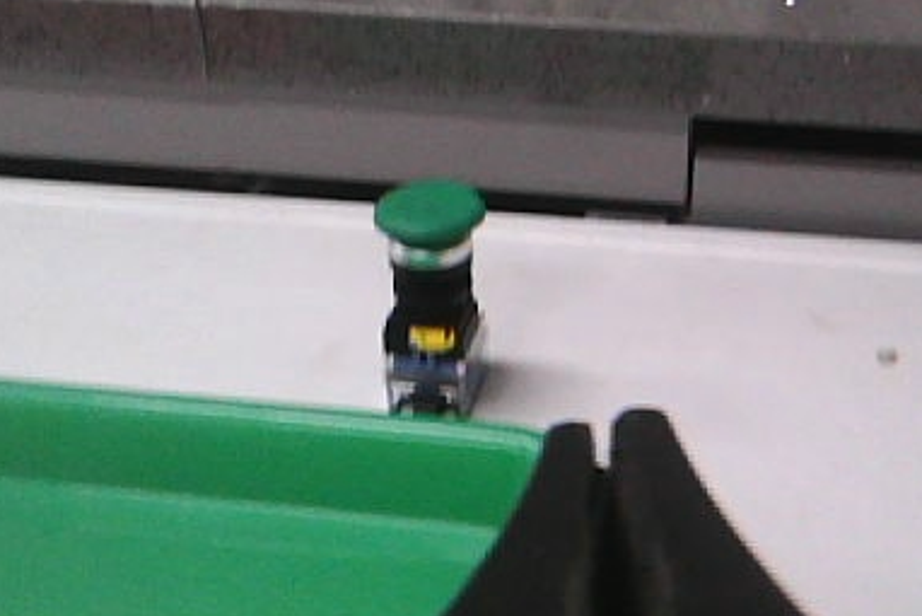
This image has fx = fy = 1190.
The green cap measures 0.036 meters across.
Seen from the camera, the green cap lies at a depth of 0.399 meters.
